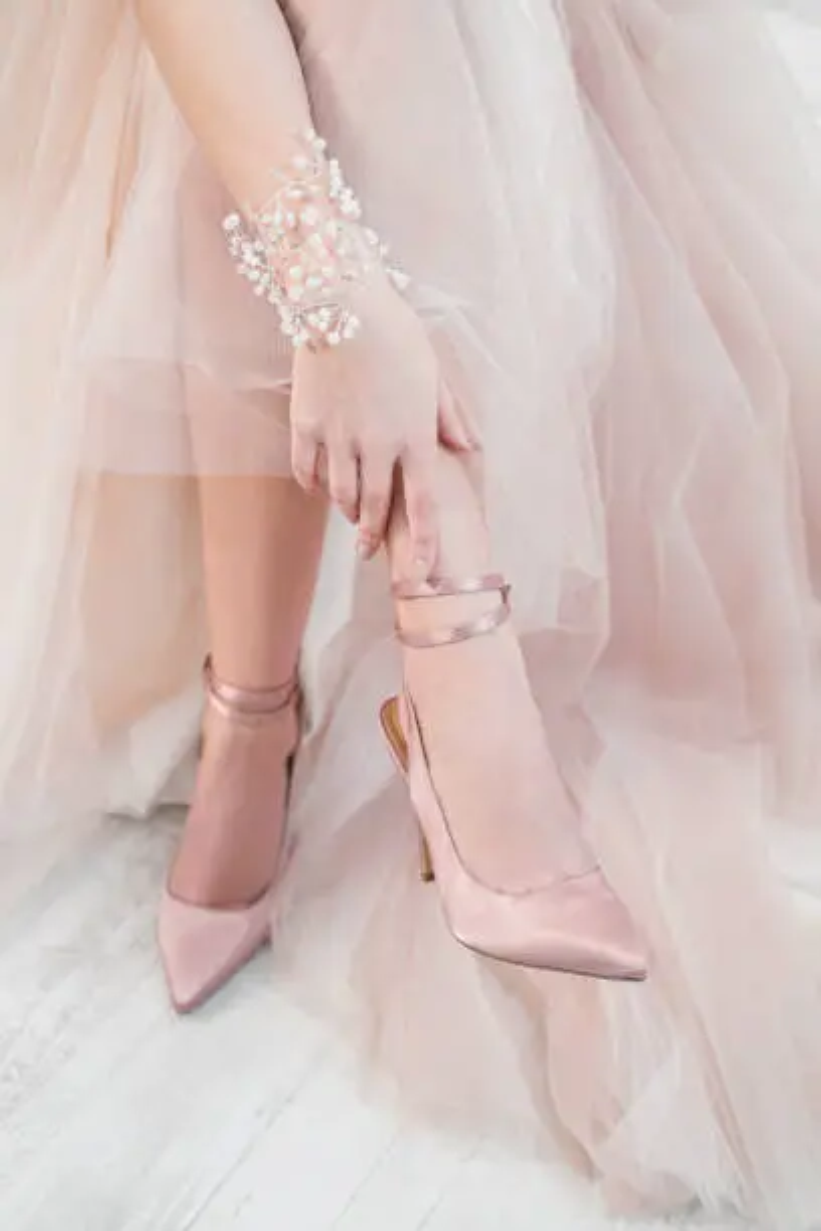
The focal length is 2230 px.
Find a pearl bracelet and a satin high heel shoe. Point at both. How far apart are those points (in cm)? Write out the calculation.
Pearl bracelet: pixel (310, 250), depth ~ 124.0 cm
Satin high heel shoe: pixel (465, 898), depth ~ 127.4 cm
Offset across the image ~ 37.5 cm
Depth offset = 127.4 - 124.0 = 3.4 cm
Total distance = sqrt(offset across the image**2 + depth offset**2) = sqrt(37.5**2 + 3.4**2) = 37.7 cm
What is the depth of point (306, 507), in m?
1.370
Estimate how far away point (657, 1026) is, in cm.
131.1
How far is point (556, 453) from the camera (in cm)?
135.7
